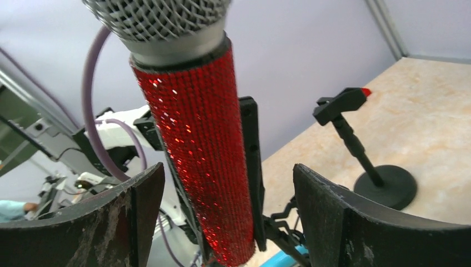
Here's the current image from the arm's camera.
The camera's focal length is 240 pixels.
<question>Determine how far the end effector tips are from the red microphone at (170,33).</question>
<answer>approx. 0.093 meters</answer>
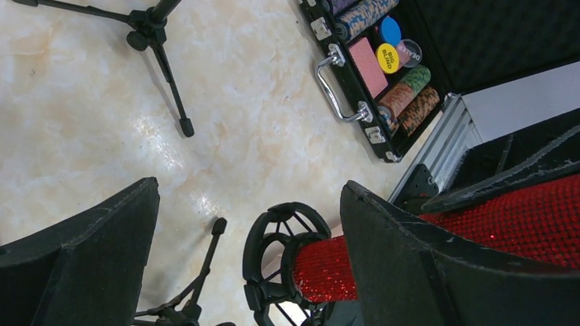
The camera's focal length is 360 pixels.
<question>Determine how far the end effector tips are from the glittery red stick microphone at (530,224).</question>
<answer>approx. 0.107 meters</answer>
